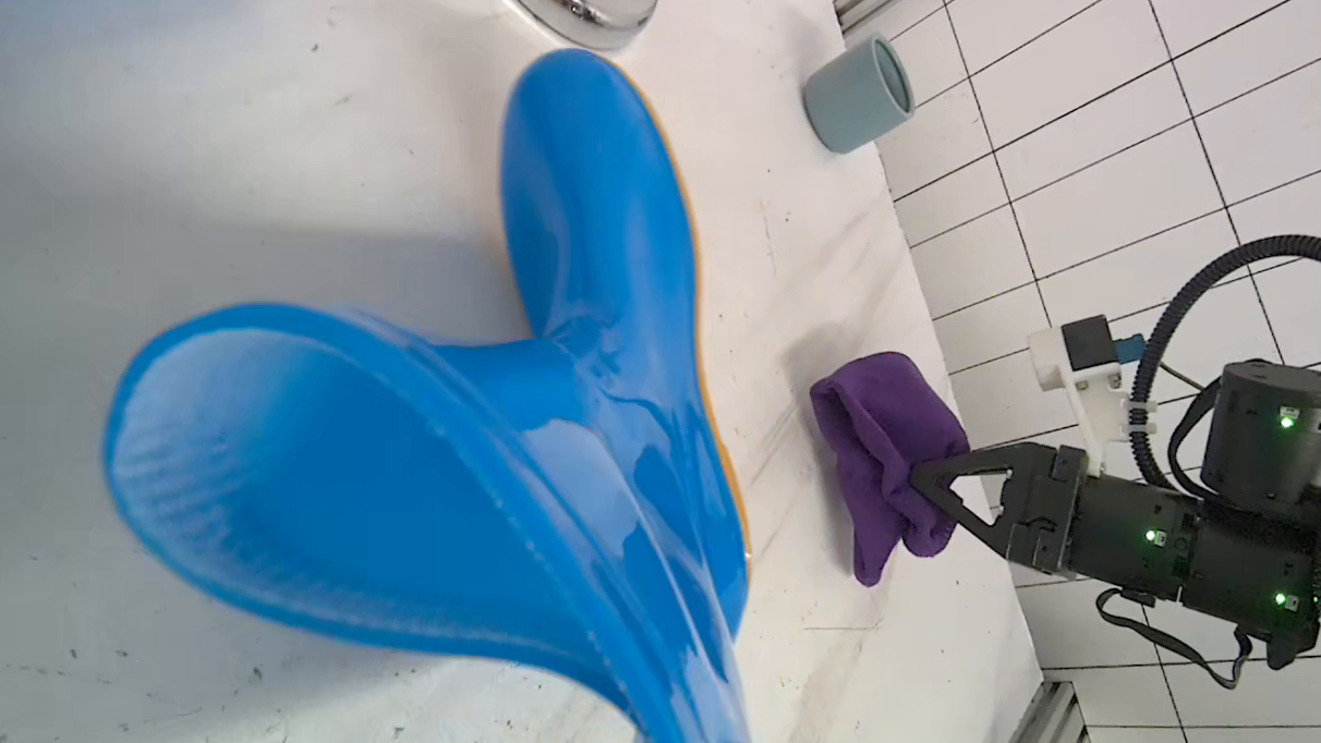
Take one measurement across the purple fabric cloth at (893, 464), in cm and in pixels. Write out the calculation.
Actual size ≈ 8.5 cm
Edges: (839, 478), (970, 445)
Size in pixels = sqrt((970 - 839)^2 + (478 - 445)^2) = 135 px
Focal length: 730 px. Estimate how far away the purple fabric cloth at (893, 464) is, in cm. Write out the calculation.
Distance = focal length * actual size / size in pixels = 730 * 8.5 / 135 = 46.0 cm
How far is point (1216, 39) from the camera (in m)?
0.64
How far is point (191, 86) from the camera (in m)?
0.26
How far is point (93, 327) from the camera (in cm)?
21.5
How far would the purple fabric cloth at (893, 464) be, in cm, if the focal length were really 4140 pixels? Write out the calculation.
Distance = focal length * actual size / size in pixels = 4140 * 8.5 / 135 = 260.7 cm
